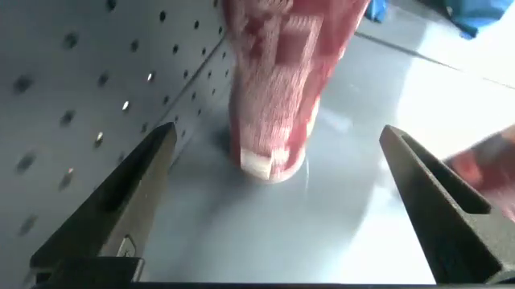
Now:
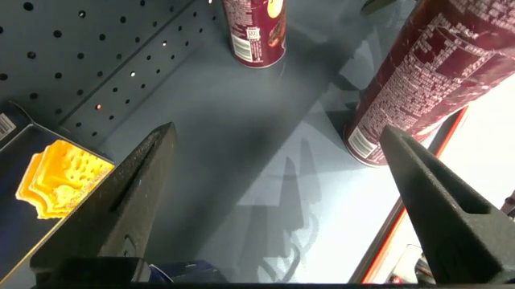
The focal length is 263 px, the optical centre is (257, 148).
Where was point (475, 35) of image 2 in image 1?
moved
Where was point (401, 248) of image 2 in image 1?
out of view
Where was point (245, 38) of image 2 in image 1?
[265, 158]
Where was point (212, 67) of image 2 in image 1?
[206, 185]
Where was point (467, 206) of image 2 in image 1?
on the gripper
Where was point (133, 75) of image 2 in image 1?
hidden
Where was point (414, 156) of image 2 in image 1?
on the gripper
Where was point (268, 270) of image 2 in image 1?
out of view
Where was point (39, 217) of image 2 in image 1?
out of view
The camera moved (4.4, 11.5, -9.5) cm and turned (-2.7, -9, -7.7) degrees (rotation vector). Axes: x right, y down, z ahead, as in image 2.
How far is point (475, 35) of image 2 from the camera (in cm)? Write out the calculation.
Same point in image 1: it moved, so can't triangulate
Depth by eye ≈ 10.4 cm
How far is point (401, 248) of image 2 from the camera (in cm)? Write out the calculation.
Same point in image 1: out of view, so can't triangulate
Depth by eye ≈ 23.7 cm
